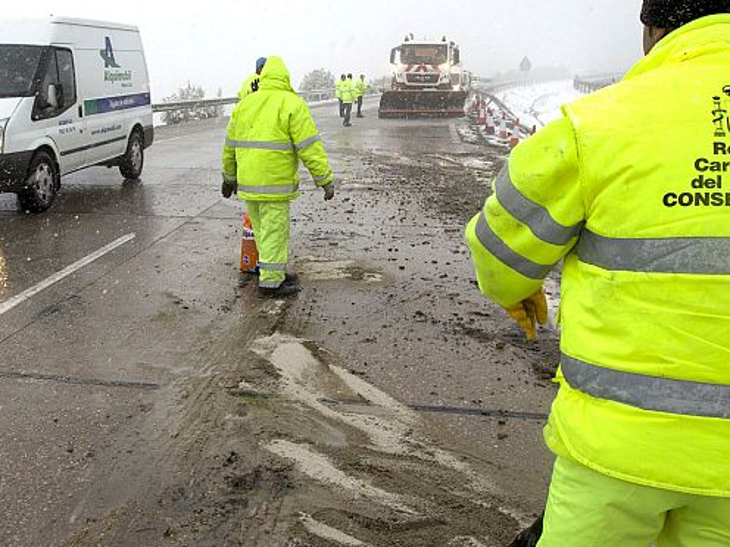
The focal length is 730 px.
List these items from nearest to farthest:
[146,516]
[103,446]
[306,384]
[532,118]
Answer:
[146,516] → [103,446] → [306,384] → [532,118]

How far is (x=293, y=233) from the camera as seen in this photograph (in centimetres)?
880

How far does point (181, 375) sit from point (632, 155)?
11.6 ft

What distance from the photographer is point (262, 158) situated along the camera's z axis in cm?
609

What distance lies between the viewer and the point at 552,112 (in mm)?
28053

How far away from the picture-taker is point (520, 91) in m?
54.3

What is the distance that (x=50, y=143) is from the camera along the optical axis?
31.0ft

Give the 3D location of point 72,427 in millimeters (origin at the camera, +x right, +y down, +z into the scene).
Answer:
(-1599, 841, 3915)

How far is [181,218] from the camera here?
9.28m

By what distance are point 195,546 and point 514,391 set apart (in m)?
2.32

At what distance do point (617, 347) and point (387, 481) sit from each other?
6.59ft

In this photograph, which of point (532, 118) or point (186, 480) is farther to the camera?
point (532, 118)

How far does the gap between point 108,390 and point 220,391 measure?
685 millimetres

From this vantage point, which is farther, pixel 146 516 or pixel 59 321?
pixel 59 321

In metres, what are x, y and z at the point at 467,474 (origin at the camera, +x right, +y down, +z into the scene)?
(0.50, 0.98, 3.59)

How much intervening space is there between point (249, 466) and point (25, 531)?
1.03 metres

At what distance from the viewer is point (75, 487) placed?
336 cm

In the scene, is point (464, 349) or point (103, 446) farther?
point (464, 349)

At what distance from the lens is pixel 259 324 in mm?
5568

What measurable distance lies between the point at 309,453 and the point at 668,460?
2.32 meters

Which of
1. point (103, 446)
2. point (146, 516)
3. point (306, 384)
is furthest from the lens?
point (306, 384)

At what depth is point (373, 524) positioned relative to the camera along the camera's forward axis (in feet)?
10.3

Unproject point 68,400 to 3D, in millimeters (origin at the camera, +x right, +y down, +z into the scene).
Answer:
(-1748, 750, 4217)
